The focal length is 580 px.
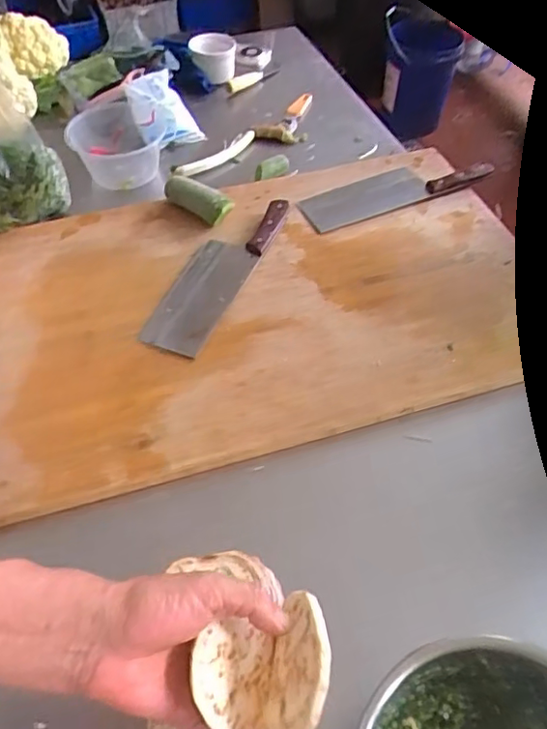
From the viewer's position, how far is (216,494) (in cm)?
69.1

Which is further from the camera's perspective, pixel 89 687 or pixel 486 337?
pixel 486 337

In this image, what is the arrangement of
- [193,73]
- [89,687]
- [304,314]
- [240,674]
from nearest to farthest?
1. [89,687]
2. [240,674]
3. [304,314]
4. [193,73]

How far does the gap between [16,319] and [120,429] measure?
0.827 feet

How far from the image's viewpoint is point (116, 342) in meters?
0.79

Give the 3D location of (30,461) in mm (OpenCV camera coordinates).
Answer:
(-283, 113, 678)

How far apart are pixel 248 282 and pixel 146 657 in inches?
21.94

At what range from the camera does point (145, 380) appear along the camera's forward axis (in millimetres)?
747

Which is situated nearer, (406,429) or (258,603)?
(258,603)

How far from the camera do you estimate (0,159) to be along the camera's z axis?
0.90 meters

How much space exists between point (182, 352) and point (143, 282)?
0.518ft

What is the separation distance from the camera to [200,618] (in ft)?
1.22

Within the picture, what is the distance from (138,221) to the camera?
946mm

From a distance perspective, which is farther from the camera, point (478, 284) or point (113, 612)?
point (478, 284)

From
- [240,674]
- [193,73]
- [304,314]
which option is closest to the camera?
[240,674]

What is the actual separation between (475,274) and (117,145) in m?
0.71

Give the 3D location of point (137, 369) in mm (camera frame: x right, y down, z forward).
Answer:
(-177, 7, 758)

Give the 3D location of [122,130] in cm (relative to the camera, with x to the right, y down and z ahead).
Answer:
(-28.3, -43.8, 108.8)

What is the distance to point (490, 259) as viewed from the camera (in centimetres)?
88.3

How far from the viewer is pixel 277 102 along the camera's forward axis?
1.24 metres

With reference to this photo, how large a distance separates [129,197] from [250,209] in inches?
10.39

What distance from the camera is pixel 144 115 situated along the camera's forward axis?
106.9 centimetres

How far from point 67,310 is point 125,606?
1.836 feet
